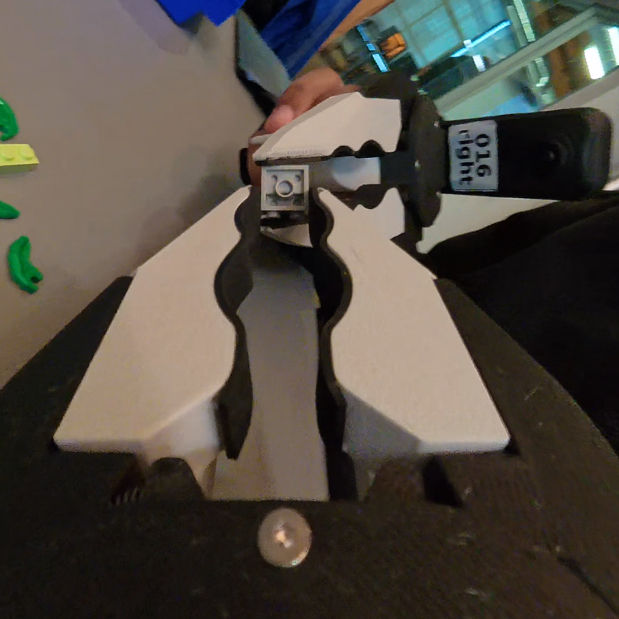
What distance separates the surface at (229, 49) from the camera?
~43.4 centimeters

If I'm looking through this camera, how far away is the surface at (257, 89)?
~44.1 centimeters

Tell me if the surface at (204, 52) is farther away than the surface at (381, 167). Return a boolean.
true

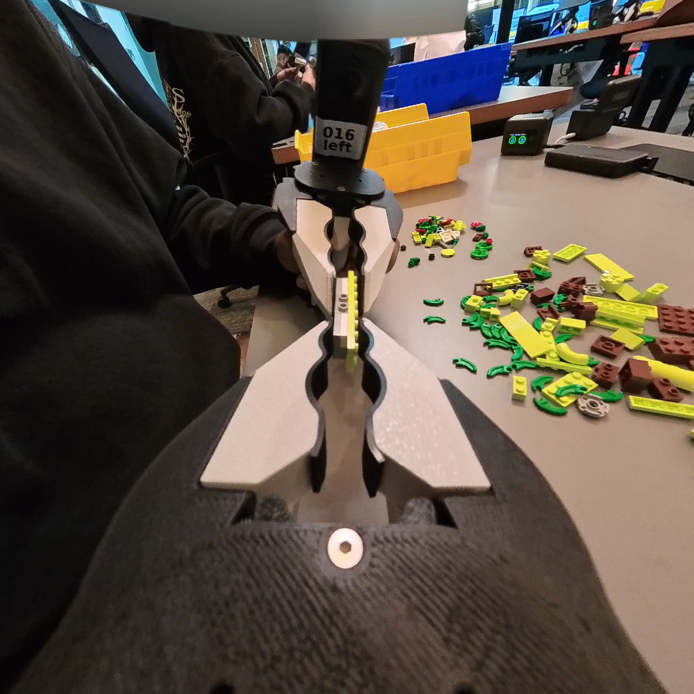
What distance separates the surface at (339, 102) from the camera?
~20.1 centimeters

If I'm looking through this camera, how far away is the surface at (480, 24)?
~390.5 centimeters

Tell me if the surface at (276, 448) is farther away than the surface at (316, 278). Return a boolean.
false

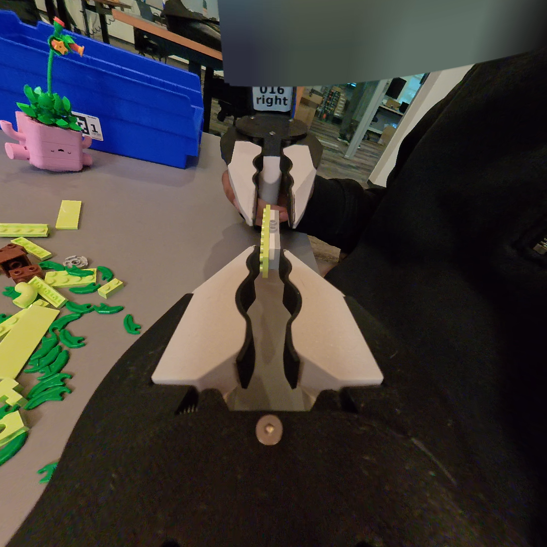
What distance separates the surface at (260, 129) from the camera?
~22.2 centimeters

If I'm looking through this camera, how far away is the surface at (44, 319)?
~15.7 centimeters

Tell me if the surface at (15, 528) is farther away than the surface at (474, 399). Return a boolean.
false

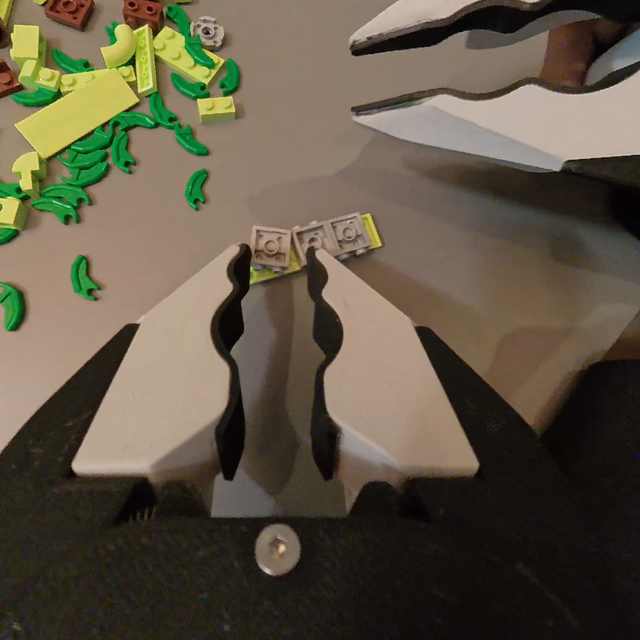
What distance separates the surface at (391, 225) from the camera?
~18.4 centimeters

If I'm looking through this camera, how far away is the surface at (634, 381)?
~18.0 centimeters

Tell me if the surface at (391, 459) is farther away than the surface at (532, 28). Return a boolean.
false

